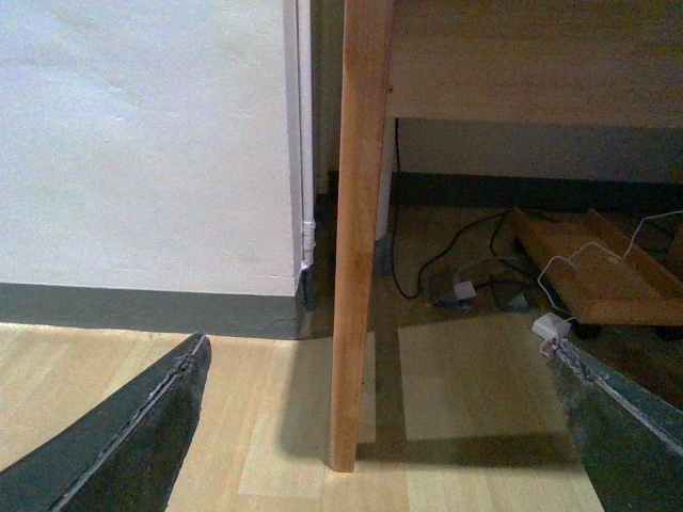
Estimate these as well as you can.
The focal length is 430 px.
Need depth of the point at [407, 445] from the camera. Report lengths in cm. The camera is 69.9 cm from the point at [407, 445].
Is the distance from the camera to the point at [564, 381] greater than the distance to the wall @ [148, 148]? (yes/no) No
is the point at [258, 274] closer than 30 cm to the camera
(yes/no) No
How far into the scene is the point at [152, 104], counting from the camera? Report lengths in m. Looks like 0.653 m.
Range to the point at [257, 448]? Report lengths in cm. It's roughly 69.9 cm from the lens.
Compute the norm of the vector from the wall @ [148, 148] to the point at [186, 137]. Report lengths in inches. They're about 2.7 in apart.
